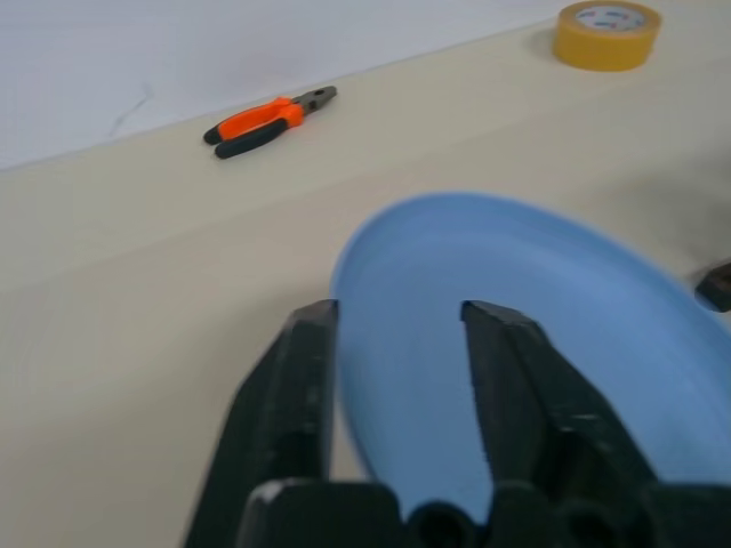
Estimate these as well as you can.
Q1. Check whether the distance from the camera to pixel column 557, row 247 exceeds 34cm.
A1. No.

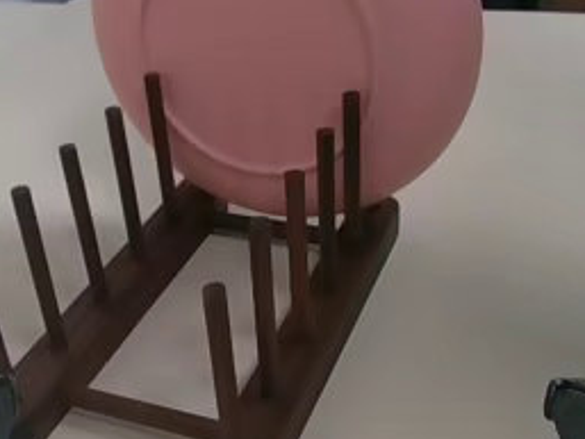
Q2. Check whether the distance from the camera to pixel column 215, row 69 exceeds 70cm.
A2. No.

